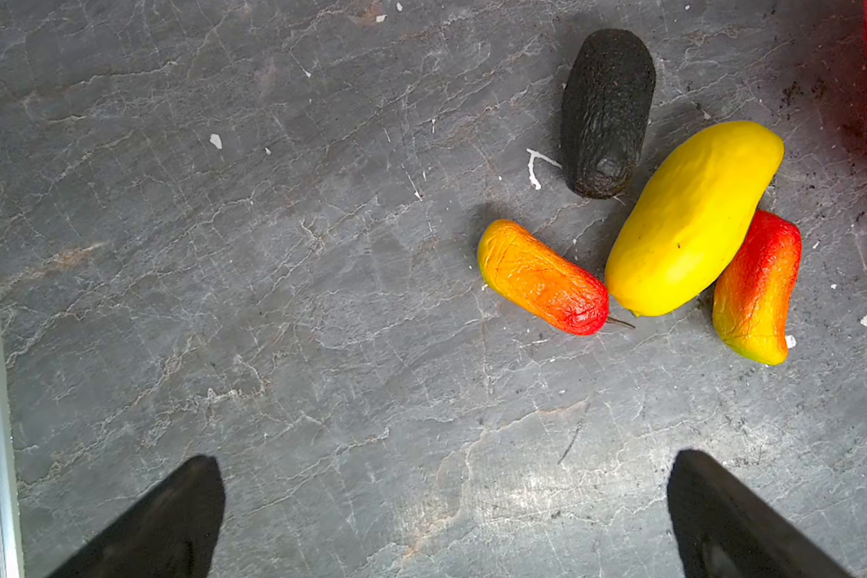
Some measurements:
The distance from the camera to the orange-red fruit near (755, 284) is 26 cm.
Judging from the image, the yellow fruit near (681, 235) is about 12 cm long.
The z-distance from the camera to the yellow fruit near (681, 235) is 25 cm.
